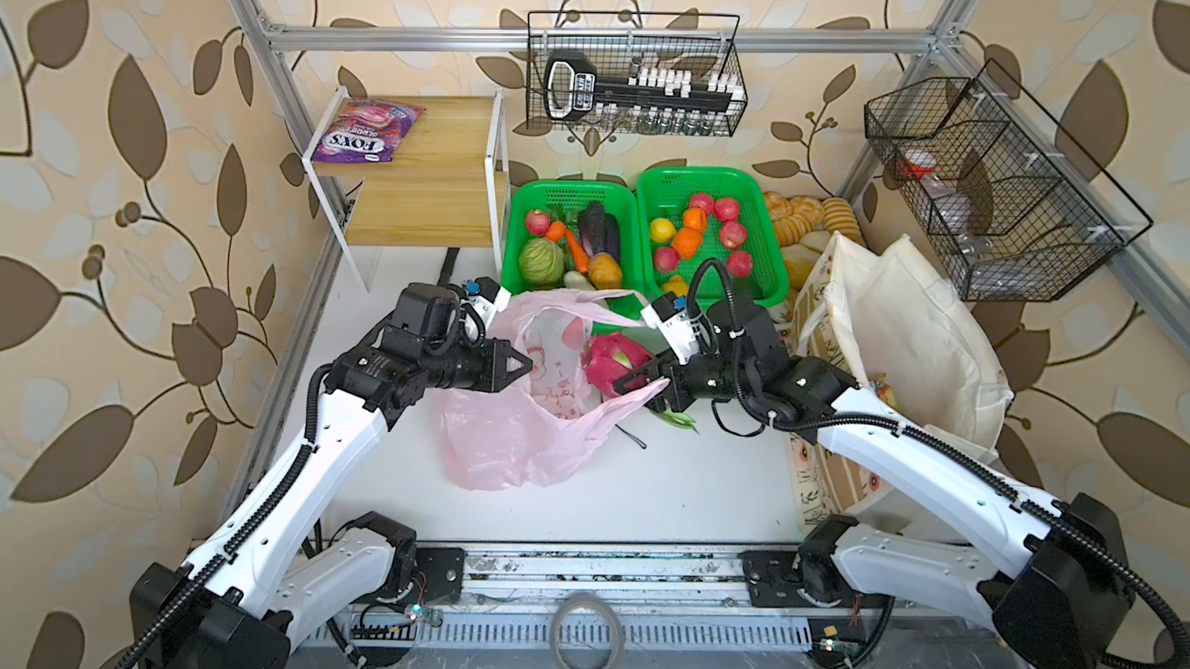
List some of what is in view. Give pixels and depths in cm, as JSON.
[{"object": "dark purple eggplant", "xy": [598, 230], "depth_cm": 109.5}, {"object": "red capped plastic bottle", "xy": [922, 163], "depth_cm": 81.7}, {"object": "red apple", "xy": [727, 210], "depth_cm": 115.3}, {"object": "orange carrot", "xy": [556, 230], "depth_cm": 113.9}, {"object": "tray of bread rolls", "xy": [803, 226], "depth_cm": 112.4}, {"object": "red apple", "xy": [705, 202], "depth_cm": 116.7}]
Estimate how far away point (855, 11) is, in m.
0.911
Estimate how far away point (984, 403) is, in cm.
63.5
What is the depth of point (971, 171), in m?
0.825
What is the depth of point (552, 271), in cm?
102.3
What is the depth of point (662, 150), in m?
1.139
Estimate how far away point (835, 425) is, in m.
0.523
